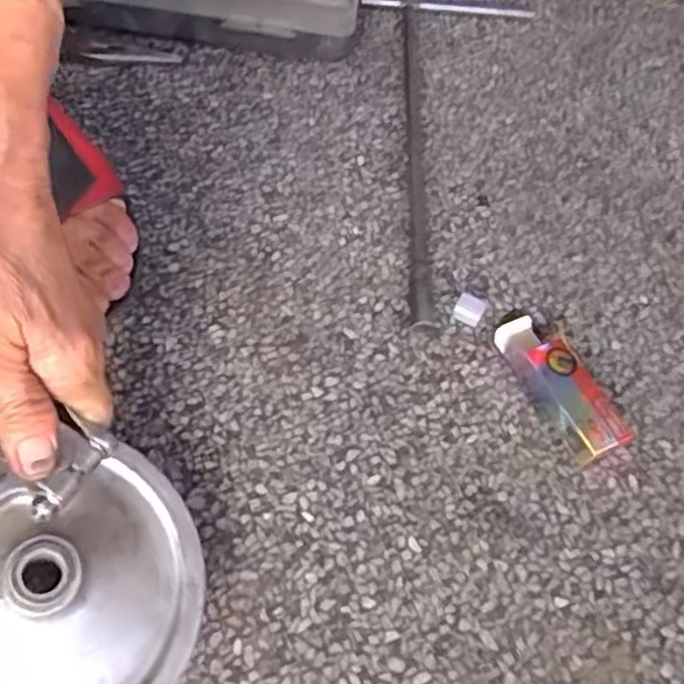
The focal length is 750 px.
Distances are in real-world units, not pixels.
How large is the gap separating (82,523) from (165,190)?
224 mm

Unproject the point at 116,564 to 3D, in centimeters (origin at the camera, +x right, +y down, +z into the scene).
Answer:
(-9.5, 9.2, 31.6)

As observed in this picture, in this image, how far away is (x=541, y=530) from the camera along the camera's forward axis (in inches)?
15.17

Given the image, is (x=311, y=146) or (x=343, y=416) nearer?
(x=343, y=416)

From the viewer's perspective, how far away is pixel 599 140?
52.7 centimetres

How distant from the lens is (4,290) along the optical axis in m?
0.260

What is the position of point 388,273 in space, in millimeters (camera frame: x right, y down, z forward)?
(27, -42, 449)

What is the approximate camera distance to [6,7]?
266mm

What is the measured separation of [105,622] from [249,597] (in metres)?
0.070

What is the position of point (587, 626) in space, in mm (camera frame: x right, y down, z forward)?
(113, 130, 366)

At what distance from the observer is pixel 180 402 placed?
0.394m

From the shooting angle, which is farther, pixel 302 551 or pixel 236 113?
pixel 236 113

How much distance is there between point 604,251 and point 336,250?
0.555 feet

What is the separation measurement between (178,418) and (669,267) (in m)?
0.313

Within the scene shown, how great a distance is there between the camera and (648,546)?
1.272 feet

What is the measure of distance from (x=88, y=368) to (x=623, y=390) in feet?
0.959

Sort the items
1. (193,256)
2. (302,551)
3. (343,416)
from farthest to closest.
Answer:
(193,256) → (343,416) → (302,551)

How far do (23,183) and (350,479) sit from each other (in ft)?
0.692

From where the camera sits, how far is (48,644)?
294 mm

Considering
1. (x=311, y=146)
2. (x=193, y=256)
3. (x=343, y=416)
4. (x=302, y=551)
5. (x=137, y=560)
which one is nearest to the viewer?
(x=137, y=560)

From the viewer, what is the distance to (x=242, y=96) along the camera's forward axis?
511 mm

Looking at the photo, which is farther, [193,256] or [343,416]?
[193,256]

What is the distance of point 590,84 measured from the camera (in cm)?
55.6
